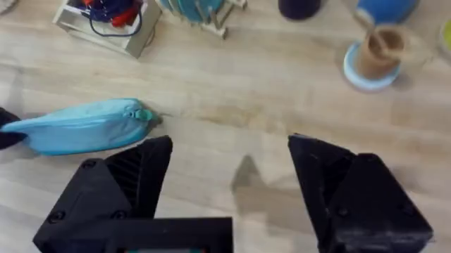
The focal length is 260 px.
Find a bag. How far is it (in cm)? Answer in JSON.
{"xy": [99, 126], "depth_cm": 39.5}
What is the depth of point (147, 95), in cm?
47.9
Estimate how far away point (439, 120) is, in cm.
37.8
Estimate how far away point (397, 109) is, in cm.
39.2
